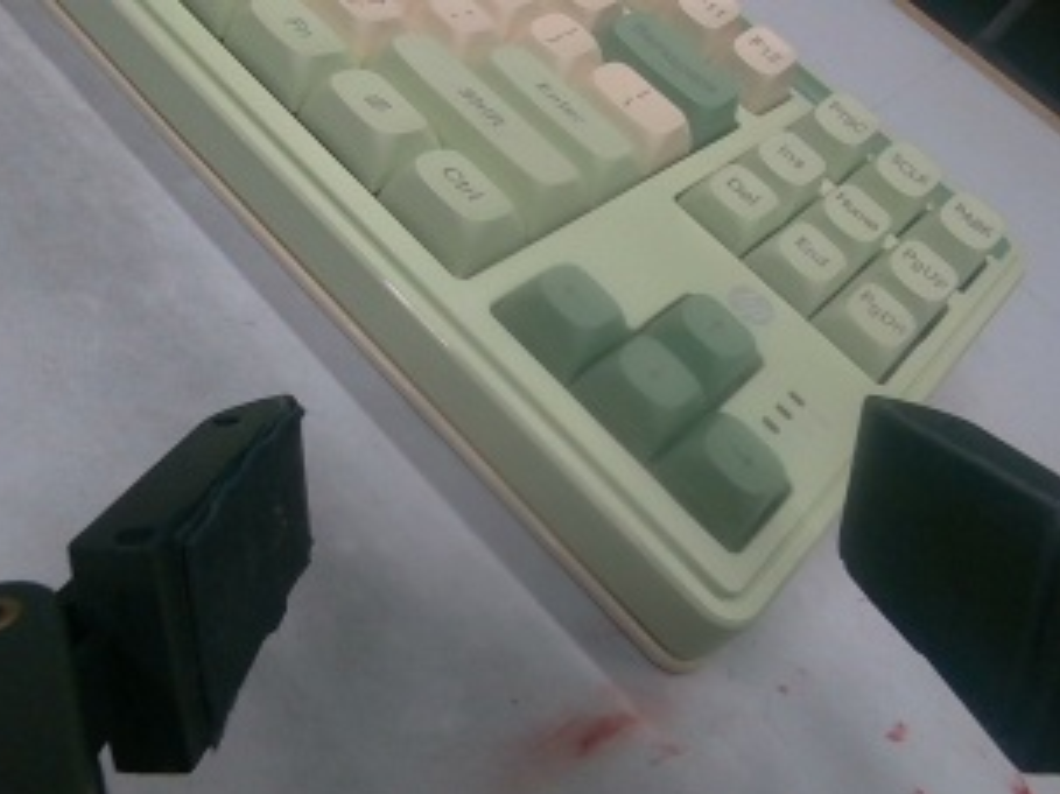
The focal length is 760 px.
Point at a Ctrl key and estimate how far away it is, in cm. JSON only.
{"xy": [442, 197], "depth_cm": 13.3}
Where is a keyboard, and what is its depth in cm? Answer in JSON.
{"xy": [624, 236], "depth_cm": 15.1}
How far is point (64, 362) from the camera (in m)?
0.123
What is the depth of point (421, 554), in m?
0.126
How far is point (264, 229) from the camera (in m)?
0.146
